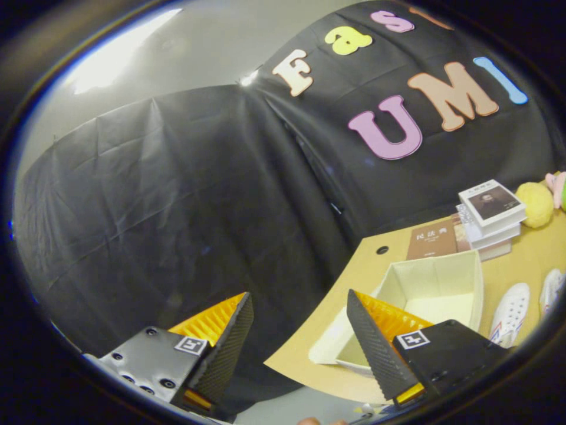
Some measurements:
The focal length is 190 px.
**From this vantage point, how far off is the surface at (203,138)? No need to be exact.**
Its depth is about 79 cm.

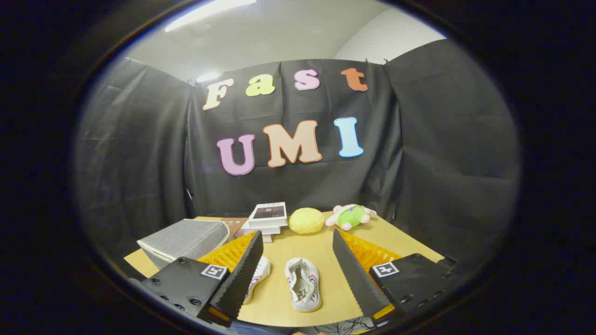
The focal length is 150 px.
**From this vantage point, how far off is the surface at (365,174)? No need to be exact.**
Its depth is about 105 cm.

